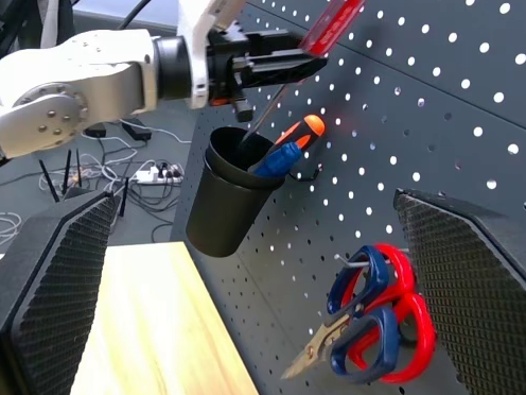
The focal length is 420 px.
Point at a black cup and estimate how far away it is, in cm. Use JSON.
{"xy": [232, 195], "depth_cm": 35.4}
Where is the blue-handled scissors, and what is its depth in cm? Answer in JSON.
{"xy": [355, 297], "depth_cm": 27.9}
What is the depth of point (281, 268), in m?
0.43
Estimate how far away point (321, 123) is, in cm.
35.5
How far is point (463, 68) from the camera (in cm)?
24.9
